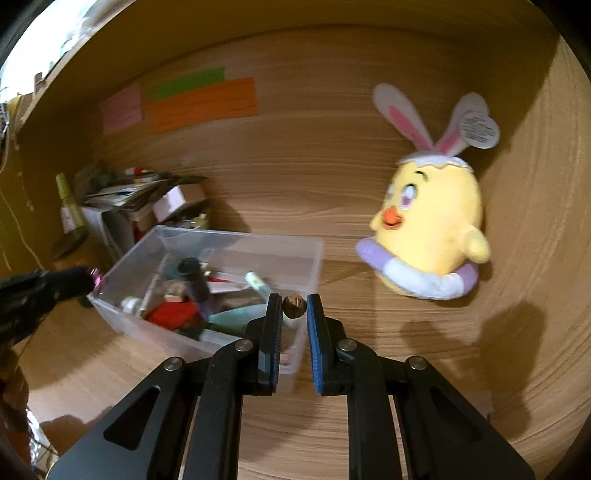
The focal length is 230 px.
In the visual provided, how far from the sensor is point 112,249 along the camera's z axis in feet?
0.97

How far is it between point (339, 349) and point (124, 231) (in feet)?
1.29

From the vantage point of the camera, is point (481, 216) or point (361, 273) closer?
point (481, 216)

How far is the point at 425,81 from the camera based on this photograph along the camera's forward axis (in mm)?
215

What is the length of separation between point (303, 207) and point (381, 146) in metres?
0.16

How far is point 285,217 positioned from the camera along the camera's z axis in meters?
0.40

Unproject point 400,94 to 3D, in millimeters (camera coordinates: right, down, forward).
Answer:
(138, -190, 218)

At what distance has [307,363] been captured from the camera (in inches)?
8.39

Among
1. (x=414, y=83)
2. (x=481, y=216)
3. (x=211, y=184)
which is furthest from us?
(x=211, y=184)

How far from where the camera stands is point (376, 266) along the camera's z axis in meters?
0.23

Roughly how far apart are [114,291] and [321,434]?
11.39 inches

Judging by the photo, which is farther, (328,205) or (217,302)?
(328,205)

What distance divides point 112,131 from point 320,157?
1.498ft

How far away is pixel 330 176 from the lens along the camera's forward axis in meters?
0.34

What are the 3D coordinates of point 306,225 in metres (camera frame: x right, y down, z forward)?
(0.026, -0.034, 0.396)

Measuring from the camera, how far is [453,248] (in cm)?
18.6

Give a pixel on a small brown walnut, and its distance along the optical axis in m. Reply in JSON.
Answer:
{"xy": [294, 305], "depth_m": 0.122}

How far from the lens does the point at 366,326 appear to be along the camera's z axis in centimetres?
24.5
